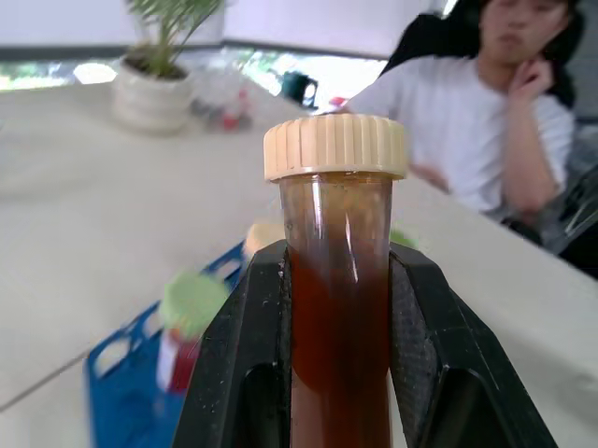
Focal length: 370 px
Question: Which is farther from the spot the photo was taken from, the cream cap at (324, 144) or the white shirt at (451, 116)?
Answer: white shirt

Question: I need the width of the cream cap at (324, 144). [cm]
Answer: 1.2

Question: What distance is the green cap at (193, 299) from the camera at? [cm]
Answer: 18.9

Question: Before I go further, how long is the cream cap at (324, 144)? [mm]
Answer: 32

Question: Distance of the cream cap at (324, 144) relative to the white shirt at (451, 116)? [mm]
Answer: 937

